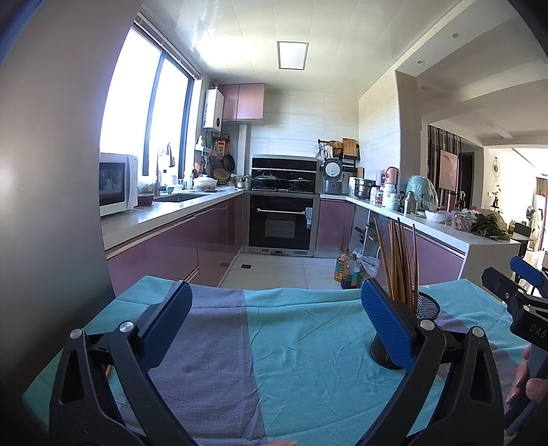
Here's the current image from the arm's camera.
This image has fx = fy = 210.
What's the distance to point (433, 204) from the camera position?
approx. 140.7 centimetres
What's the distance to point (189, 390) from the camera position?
approx. 18.3 centimetres
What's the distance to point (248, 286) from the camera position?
approx. 184.4 centimetres
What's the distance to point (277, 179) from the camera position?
approx. 263.2 centimetres
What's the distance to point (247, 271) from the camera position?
approx. 214.2 centimetres
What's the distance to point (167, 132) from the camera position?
approx. 182.0 centimetres
